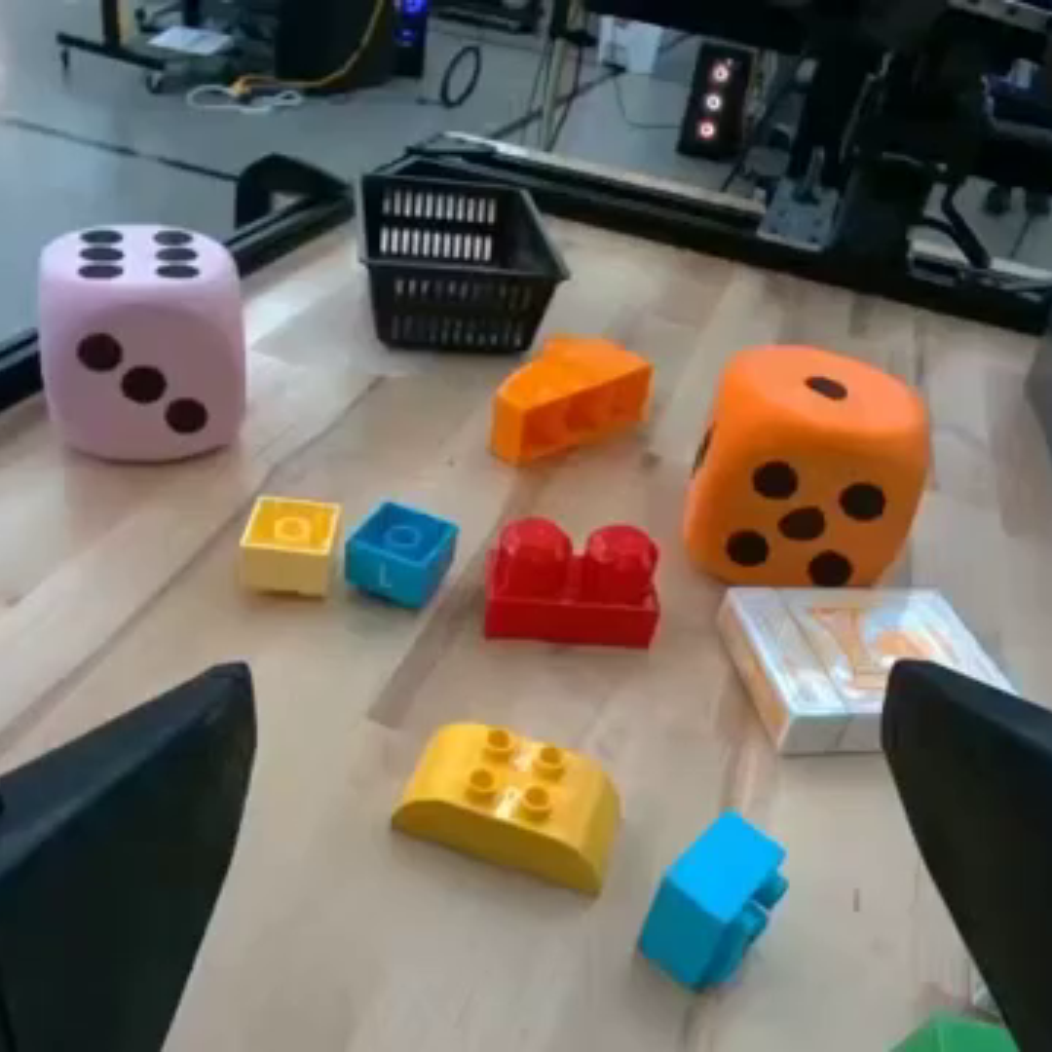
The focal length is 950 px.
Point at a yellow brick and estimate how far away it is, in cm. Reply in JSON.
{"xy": [287, 544], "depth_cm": 34.4}
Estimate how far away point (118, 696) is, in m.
0.305
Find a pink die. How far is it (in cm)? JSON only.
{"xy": [138, 281], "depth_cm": 37.2}
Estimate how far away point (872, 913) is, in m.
0.273
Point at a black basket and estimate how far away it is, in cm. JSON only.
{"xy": [489, 244], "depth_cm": 63.2}
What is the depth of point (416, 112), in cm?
432.2
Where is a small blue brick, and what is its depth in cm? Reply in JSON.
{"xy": [723, 886], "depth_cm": 23.9}
